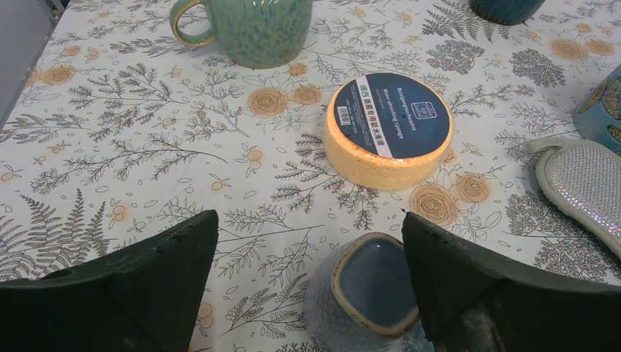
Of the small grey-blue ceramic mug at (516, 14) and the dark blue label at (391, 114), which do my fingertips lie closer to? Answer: The dark blue label
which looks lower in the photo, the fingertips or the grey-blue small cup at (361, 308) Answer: The grey-blue small cup at (361, 308)
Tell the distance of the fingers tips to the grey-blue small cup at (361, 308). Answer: 1.8 inches
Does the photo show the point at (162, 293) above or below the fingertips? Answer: Below
